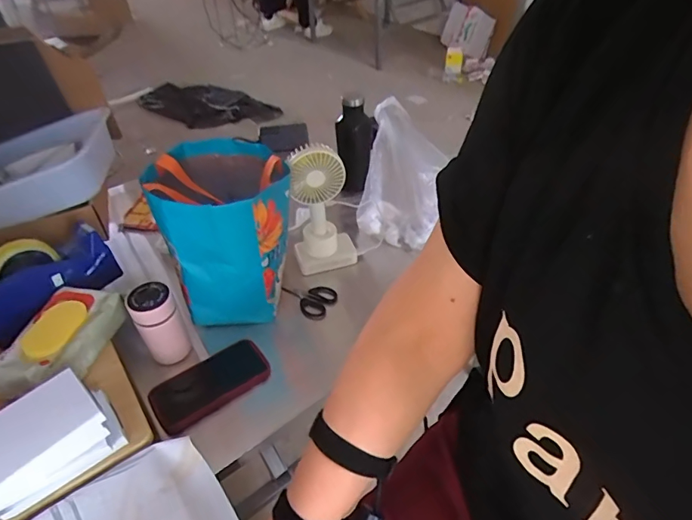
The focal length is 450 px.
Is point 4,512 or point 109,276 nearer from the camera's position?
point 4,512

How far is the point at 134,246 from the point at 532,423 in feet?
3.023

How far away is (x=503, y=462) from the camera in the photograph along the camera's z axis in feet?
1.131

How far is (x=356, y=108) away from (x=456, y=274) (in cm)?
72.5

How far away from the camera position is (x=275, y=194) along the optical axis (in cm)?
68.7

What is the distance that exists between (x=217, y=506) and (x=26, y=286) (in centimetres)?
45.9

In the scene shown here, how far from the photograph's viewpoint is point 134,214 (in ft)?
3.603

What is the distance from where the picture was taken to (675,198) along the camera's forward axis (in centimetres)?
18.1

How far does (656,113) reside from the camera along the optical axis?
0.191 metres

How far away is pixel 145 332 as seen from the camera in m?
0.680

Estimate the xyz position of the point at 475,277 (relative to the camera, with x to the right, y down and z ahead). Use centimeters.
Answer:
(9.2, 1.3, 32.1)

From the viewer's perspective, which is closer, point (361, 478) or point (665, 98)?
point (665, 98)

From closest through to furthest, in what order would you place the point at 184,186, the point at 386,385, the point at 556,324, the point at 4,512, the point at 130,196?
the point at 556,324
the point at 386,385
the point at 4,512
the point at 184,186
the point at 130,196

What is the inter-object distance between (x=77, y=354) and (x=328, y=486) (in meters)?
0.444

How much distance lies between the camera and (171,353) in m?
0.731

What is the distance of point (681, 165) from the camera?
179mm

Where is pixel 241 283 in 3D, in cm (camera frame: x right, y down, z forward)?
(-17.2, 3.9, 74.4)

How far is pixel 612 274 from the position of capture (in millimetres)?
214

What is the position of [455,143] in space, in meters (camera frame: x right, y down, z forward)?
(0.650, -0.696, 2.695)

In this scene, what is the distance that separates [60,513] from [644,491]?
58.5 cm

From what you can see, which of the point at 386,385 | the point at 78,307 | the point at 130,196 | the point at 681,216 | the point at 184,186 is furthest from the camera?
the point at 130,196

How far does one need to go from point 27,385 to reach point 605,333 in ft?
2.219

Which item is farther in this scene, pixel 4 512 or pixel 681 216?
pixel 4 512
